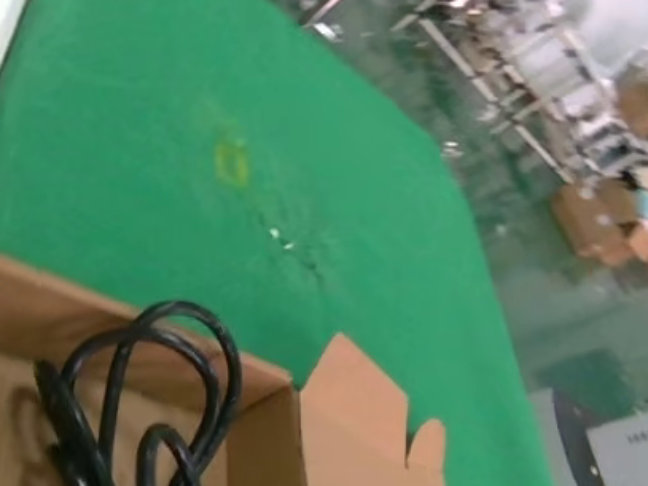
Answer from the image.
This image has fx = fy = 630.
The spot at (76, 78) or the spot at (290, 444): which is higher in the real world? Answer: the spot at (290, 444)
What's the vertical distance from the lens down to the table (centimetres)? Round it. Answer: 26 cm
